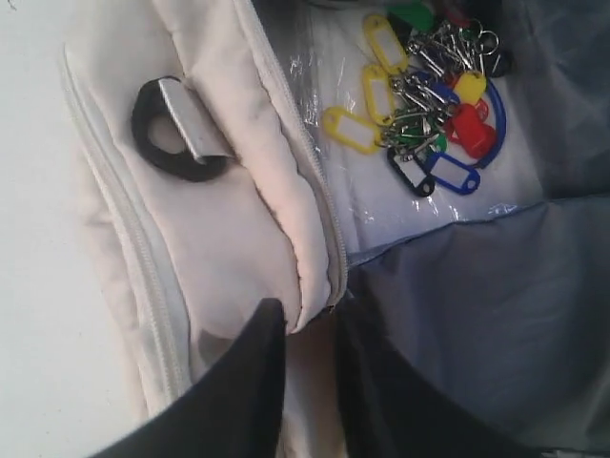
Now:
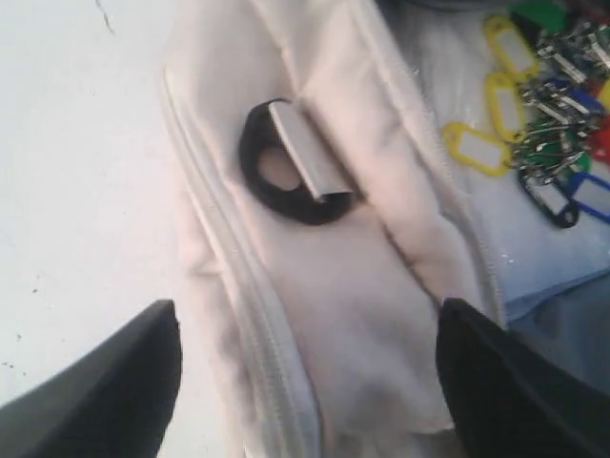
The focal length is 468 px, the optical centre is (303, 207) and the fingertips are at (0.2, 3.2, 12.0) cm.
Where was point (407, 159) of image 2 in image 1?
[273, 130]
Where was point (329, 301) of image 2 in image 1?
[203, 239]
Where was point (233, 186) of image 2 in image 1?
[125, 148]
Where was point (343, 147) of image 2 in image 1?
[223, 119]
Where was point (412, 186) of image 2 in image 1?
[275, 151]
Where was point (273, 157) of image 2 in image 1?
[161, 126]
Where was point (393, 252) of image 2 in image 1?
[260, 204]
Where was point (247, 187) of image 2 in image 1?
[137, 150]
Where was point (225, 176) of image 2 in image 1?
[118, 139]
